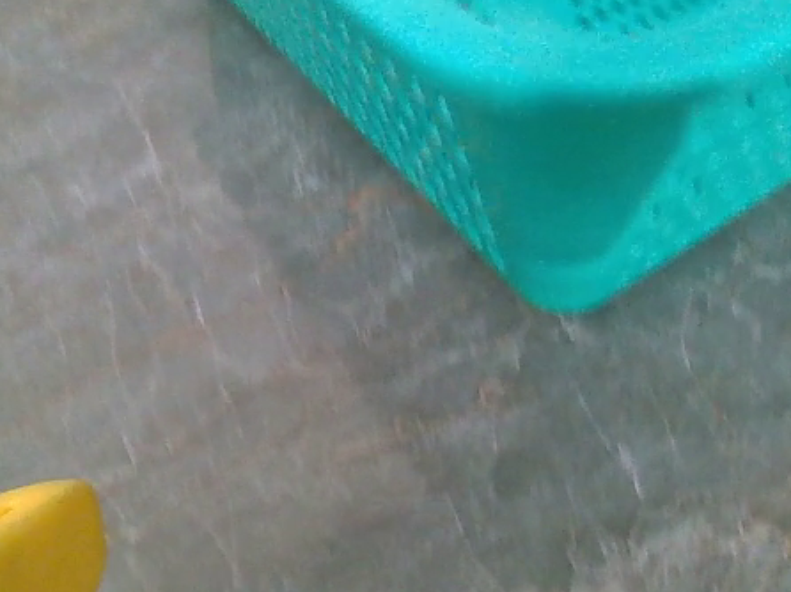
In the wrist camera's image, what's the vertical gap between the basket at <600, 11> and the gripper's pointing direction?
(1) up by 1.5 in
(2) down by 1.5 in
(1) up by 1.5 in
What lateral correction lines the TCP up with the basket at <600, 11>?
(1) left by 2.4 in
(2) right by 2.4 in
(2) right by 2.4 in
How far should I advance the hand so its fingertips are level with the basket at <600, 11>?
(1) 8.9 in
(2) 13.1 in
(1) 8.9 in
